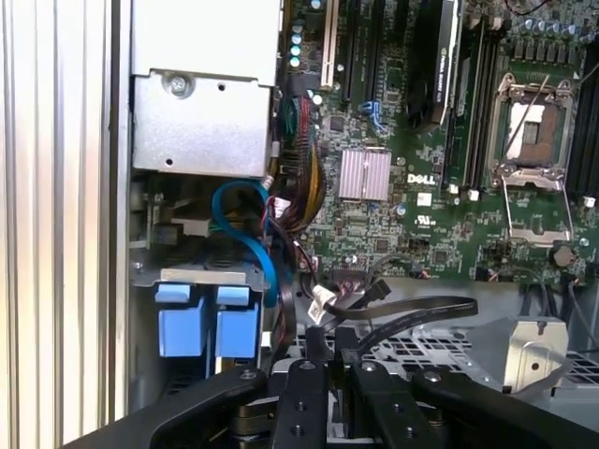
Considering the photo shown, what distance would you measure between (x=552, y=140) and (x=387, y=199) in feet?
0.54

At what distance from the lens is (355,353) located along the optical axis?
135 mm

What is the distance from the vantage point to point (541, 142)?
1.108 feet

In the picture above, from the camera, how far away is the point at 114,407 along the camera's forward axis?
18.6 centimetres

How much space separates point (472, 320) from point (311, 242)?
7.35 inches

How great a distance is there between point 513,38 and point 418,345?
287 mm

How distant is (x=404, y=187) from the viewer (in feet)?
1.10

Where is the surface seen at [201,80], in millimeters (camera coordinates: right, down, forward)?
(-46, -69, 171)

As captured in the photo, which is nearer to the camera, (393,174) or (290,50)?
(290,50)

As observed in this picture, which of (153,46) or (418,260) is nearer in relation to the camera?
(153,46)

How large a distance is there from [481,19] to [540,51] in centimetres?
6.5

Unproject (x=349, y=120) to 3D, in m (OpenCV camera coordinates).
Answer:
(0.043, -0.094, 0.321)

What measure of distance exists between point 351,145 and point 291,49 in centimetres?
9.3

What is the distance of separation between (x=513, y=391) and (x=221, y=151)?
278mm

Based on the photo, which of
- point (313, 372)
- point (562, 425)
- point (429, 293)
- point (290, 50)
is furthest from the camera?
point (429, 293)

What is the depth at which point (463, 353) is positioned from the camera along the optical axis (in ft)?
1.09

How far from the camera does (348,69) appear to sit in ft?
1.00

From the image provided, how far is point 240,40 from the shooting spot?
6.65 inches

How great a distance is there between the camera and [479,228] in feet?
1.14

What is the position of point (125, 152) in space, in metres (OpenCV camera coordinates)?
(-0.080, -0.035, 0.169)

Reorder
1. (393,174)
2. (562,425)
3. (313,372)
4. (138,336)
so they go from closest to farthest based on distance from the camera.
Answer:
(562,425) → (313,372) → (138,336) → (393,174)

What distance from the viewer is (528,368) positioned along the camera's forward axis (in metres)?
0.28

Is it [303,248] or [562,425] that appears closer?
[562,425]
